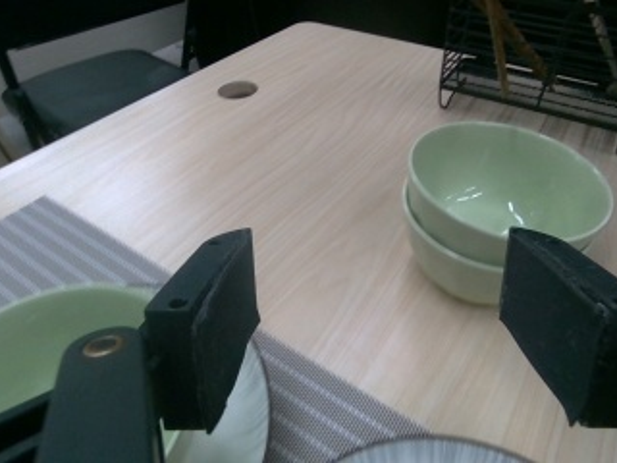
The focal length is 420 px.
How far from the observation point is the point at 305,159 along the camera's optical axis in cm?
41.3

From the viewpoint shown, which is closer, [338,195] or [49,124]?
[338,195]

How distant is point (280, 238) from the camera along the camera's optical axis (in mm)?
336

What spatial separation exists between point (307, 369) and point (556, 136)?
1.180 feet

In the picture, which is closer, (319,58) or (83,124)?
(319,58)

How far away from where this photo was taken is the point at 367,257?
0.316 meters

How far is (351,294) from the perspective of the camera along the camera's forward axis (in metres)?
0.292

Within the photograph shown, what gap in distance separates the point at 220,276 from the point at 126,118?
471mm

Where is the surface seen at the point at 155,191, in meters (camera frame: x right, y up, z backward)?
(-0.138, 0.036, -0.389)

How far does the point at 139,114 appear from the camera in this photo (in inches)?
19.38

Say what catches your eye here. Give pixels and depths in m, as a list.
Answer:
- stacked bowls (509, 193): 0.296 m

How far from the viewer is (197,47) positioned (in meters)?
1.144

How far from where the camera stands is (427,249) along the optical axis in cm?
24.8

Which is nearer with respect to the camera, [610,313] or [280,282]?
[610,313]

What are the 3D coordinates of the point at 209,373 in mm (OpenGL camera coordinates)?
(-17, -24, -73)

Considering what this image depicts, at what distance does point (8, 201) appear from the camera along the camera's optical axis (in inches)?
15.37

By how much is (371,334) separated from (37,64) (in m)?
1.476

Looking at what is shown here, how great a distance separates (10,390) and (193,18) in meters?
1.066
